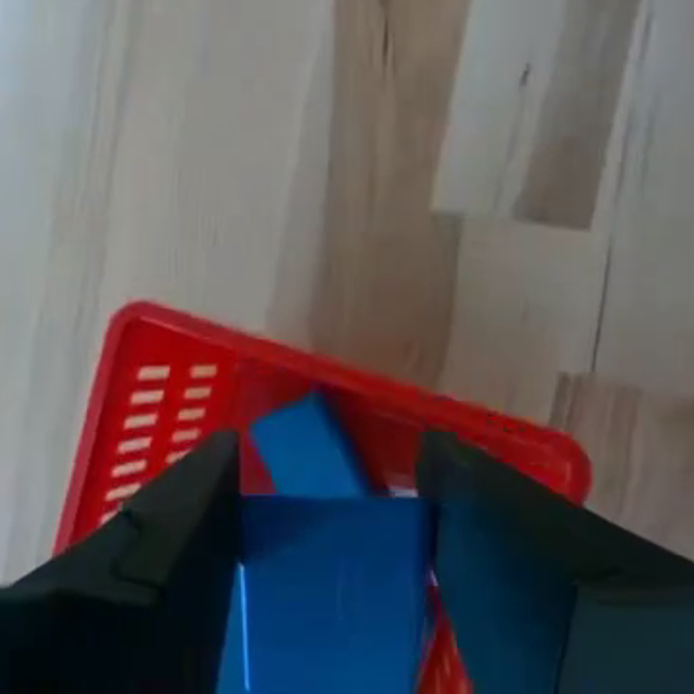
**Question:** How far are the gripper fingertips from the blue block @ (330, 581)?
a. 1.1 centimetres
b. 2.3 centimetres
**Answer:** b

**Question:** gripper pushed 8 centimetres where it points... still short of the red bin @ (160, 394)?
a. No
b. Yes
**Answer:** a

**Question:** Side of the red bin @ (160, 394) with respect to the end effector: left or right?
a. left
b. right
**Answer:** a

